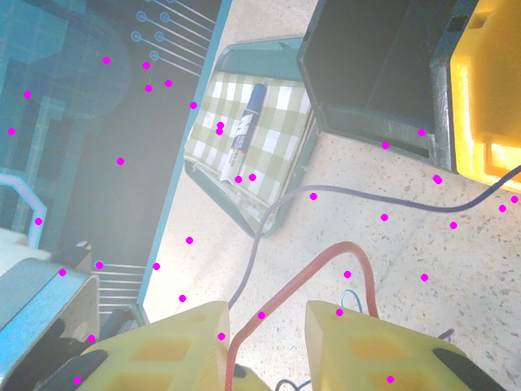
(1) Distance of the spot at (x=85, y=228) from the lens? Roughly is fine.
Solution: 61 centimetres
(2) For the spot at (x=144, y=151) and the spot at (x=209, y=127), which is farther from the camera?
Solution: the spot at (x=144, y=151)
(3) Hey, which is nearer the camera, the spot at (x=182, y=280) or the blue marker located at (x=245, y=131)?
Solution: the blue marker located at (x=245, y=131)
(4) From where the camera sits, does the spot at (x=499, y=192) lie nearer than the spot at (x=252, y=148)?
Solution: yes
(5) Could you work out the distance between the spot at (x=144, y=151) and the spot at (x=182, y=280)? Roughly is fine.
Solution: 28 centimetres
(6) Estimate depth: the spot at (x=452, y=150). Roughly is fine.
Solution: 16 centimetres
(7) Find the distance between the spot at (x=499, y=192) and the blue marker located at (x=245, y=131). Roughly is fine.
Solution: 27 centimetres
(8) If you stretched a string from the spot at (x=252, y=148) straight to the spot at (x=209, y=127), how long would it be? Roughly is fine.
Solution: 15 centimetres
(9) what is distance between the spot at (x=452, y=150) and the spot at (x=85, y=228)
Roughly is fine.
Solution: 63 centimetres
